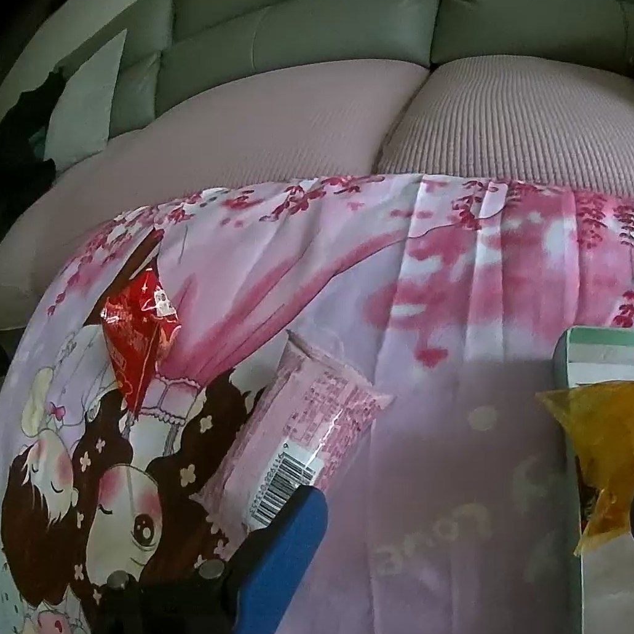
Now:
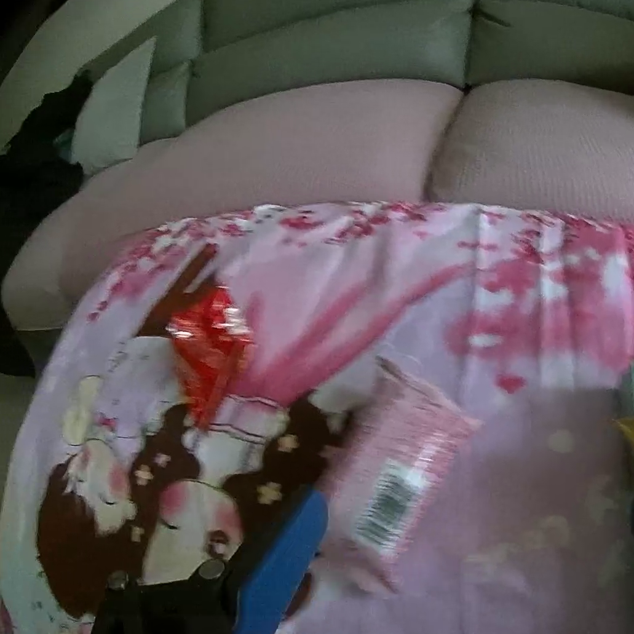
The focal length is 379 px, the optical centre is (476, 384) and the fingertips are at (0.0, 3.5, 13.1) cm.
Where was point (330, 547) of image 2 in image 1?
[231, 532]
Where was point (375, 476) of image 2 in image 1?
[270, 455]
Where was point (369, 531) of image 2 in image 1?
[262, 514]
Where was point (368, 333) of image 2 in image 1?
[289, 308]
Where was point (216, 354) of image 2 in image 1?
[137, 335]
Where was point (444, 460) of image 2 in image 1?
[341, 439]
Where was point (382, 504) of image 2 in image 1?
[276, 486]
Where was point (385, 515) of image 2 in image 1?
[279, 497]
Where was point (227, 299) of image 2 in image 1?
[156, 281]
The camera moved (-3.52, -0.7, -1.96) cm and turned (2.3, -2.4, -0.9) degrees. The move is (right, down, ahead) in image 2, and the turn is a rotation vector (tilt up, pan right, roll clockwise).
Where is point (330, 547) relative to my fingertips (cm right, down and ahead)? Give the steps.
Same point in image 1: (231, 532)
Lens distortion: too large to triangulate
Depth ≈ 15.0 cm
Right of the camera ≈ -6.6 cm
Down from the camera ≈ 7.3 cm
From the fingertips = (right, down, depth) - fingertips = (-6.6, 7.3, 15.0) - (0.0, 3.5, 13.1) = (-6.6, 3.8, 1.9) cm
Would the fingertips close on that exact spot? no
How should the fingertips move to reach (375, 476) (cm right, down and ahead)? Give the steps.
Same point in image 1: (270, 455)
Lens distortion: too large to triangulate
Depth ≈ 15.6 cm
Right of the camera ≈ -4.4 cm
Down from the camera ≈ 3.9 cm
From the fingertips = (right, down, depth) - fingertips = (-4.4, 3.9, 15.6) - (0.0, 3.5, 13.1) = (-4.4, 0.4, 2.5) cm
Would the fingertips close on that exact spot? no
